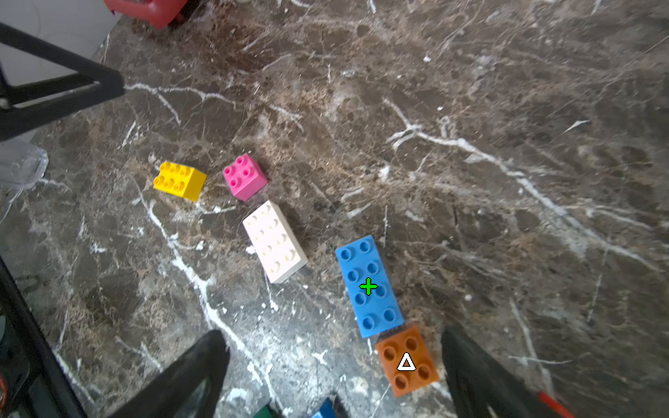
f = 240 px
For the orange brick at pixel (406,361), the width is 3.3 cm.
